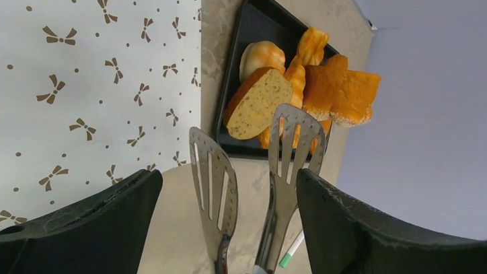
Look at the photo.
Would taping a card over the left half of the image leave the paper @ (76,36) mostly uncovered?
No.
Rotating the image by a half turn, which half holds the paper @ (76,36), right or left?
Right.
